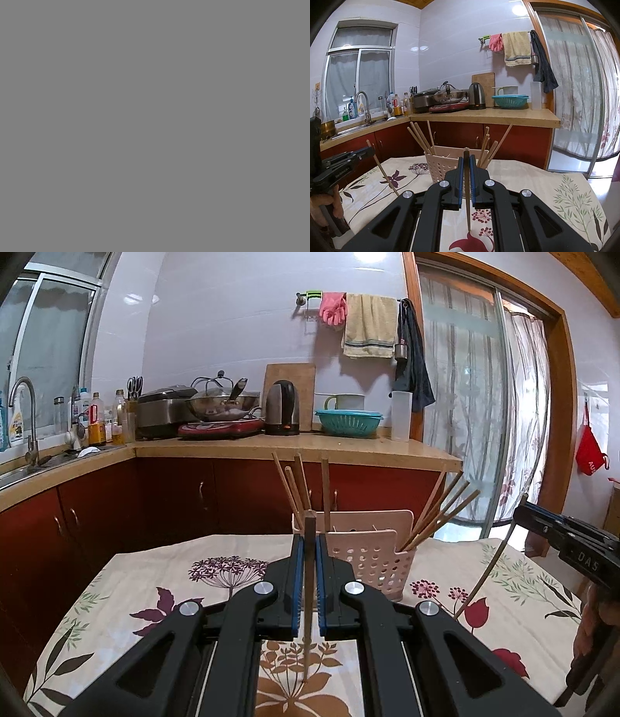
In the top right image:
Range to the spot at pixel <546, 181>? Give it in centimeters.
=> 33.0 cm
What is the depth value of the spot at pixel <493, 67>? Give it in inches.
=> 41.6 in
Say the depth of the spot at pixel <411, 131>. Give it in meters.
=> 0.299 m
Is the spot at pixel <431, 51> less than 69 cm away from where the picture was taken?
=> no
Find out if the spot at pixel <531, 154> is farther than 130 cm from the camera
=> no
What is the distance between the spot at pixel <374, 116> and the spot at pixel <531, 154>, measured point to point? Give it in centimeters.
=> 160.1 cm
